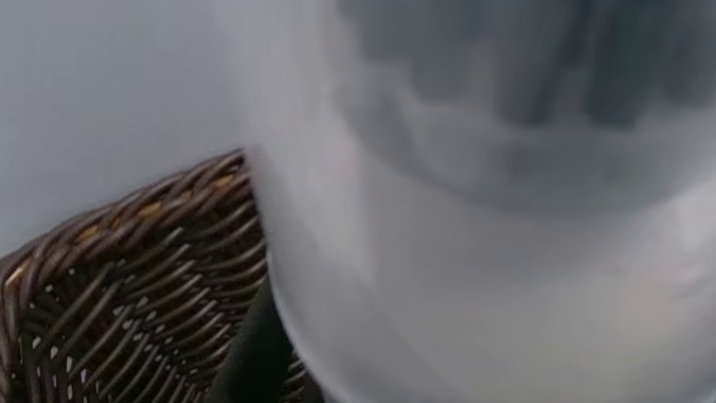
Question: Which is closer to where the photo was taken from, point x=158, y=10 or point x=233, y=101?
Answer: Point x=158, y=10.

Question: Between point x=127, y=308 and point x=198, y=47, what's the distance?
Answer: 7.4 cm.

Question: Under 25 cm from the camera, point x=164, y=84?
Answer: Yes.

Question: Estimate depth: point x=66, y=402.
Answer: 17.1 cm.

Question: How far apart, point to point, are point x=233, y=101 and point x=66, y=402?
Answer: 8.6 cm.

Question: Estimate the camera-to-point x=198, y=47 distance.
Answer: 16.6 cm.

